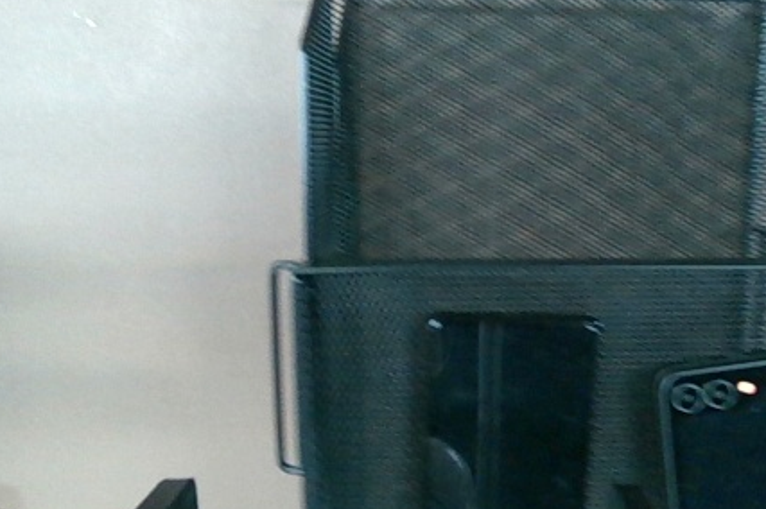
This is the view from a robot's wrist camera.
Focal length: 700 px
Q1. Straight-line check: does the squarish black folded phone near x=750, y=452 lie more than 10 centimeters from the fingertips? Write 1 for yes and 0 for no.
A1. 1

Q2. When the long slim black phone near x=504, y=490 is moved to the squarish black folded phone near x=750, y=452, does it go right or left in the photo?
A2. right

